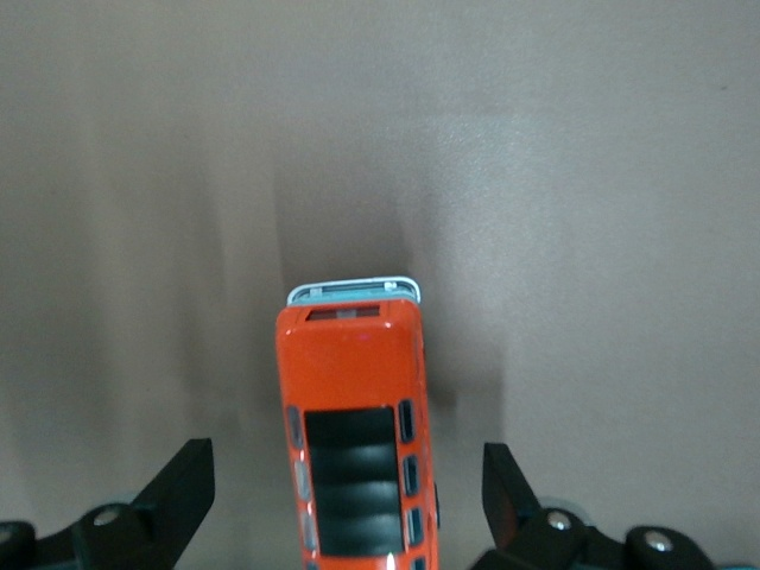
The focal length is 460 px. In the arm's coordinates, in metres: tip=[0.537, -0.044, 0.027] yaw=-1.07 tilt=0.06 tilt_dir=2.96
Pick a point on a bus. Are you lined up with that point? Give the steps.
Bus: at (354, 428)
Spot straight below the gripper: (352, 454)
Offset right in the picture ≈ 0.004 m
Offset up in the picture ≈ 0.025 m
Picture right, in the arm's axes = (cos(yaw), sin(yaw)) = (cos(-1.07), sin(-1.07)) = (0.480, -0.877)
Picture up, in the arm's axes = (-sin(yaw), cos(yaw)) = (0.877, 0.480)
Move = offset right × picture right + offset up × picture up = 0.004 × (0.480, -0.877) + 0.025 × (0.877, 0.480) = (0.024, 0.008) m
New position = tip + move = (0.537, -0.044) + (0.024, 0.008) = (0.561, -0.036) m
Length of the move = √(0.024² + 0.008²) = 0.025 m
Lined up (within 0.02 m)? 0.025 ≥ 0.02, so no
